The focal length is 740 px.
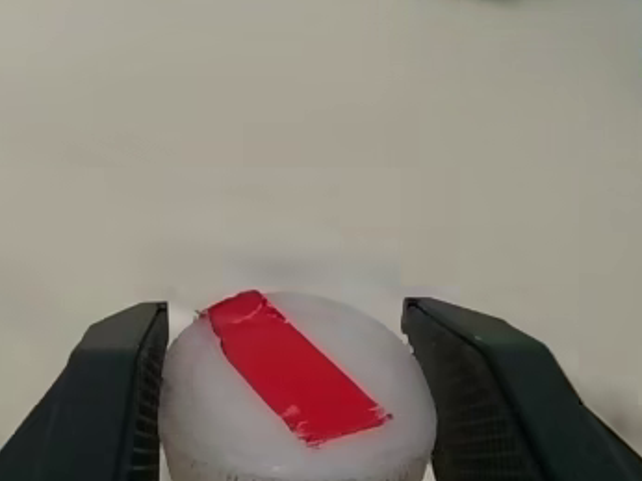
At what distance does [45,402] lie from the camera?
0.068 meters

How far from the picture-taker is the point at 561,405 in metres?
0.072

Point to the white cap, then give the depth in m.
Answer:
(290, 439), 0.077 m

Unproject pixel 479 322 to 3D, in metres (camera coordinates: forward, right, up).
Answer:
(0.090, 0.019, -0.010)

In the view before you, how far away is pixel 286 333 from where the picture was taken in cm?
9.1

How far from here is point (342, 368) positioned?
86 millimetres

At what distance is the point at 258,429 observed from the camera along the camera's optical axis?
7.8cm

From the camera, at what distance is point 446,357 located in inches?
3.44

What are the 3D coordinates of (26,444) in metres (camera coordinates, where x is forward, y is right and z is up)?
(0.063, -0.027, -0.019)

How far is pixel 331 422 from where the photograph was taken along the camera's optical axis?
7.9cm

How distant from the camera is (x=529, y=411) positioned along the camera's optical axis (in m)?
0.071
